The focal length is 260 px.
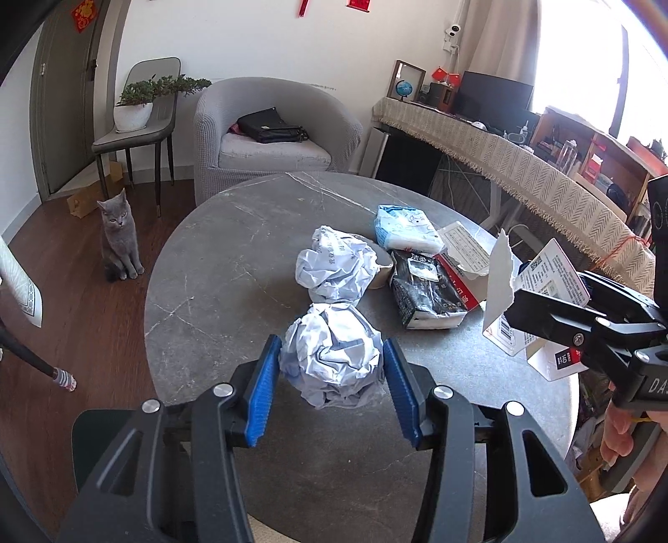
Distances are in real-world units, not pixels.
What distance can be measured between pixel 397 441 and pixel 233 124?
56.24 inches

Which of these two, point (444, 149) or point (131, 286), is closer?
point (131, 286)

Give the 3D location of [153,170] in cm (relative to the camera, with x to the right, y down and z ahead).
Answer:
(-114.7, -68.6, 125.3)

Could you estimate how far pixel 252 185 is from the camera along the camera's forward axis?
30.9cm

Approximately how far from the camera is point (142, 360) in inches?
22.02

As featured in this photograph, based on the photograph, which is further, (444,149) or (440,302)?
(444,149)

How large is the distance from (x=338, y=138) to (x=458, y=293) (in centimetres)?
101.0

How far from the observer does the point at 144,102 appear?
27.81 inches

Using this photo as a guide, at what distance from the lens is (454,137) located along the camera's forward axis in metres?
0.94

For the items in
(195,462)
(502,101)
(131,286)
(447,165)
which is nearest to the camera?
(195,462)

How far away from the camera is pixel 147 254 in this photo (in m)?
0.86

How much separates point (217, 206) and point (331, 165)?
915 mm

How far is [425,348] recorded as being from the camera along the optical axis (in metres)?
0.18

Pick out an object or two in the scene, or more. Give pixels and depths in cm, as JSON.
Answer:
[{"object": "black packet", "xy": [425, 287], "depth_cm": 19.6}, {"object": "blue tissue pack", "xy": [403, 227], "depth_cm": 23.6}, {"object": "round grey table", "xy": [234, 267], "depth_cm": 19.4}, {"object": "armchair", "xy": [274, 154], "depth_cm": 92.8}, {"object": "crumpled white paper ball", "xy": [334, 359], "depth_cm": 9.9}, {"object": "grey cat", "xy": [119, 235], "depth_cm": 62.0}]

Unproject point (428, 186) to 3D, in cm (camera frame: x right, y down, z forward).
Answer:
(68.5, -64.2, 164.7)

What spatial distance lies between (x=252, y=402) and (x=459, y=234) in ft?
0.75

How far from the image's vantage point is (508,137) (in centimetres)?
70.4

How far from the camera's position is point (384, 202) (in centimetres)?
35.7
